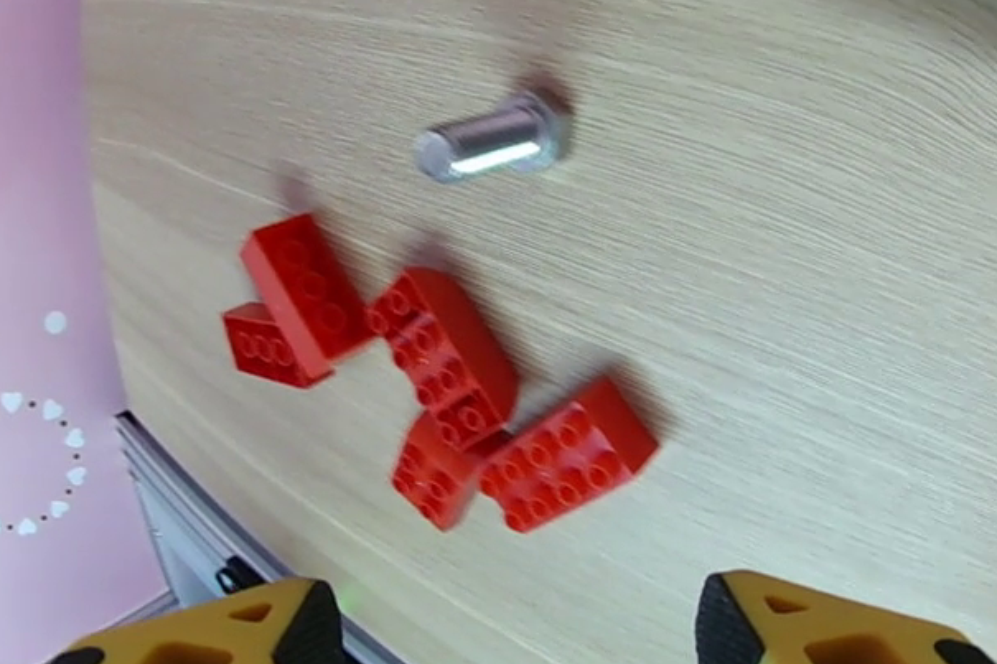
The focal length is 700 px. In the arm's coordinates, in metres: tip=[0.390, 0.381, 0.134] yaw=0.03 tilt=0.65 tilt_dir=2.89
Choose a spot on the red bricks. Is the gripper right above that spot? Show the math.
Red bricks: pixel (445, 392)
Spot straight below the gripper: (777, 330)
Offset right in the picture ≈ -0.108 m
Offset up in the picture ≈ -0.043 m
Picture right, in the arm's axes = (cos(yaw), sin(yaw)) = (cos(0.03), sin(0.03)) = (1.000, 0.030)
Picture up, in the arm's axes = (-sin(yaw), cos(yaw)) = (-0.030, 1.000)
Move = offset right × picture right + offset up × picture up = -0.108 × (1.000, 0.030) + (-0.043) × (-0.030, 1.000) = (-0.107, -0.046) m
Goal = tip + move = (0.390, 0.381) + (-0.107, -0.046) = (0.283, 0.335) m
Distance to move = √((-0.107)² + (-0.046)²) = 0.116 m
Lined up (within 0.02 m)? 0.116 ≥ 0.02, so no
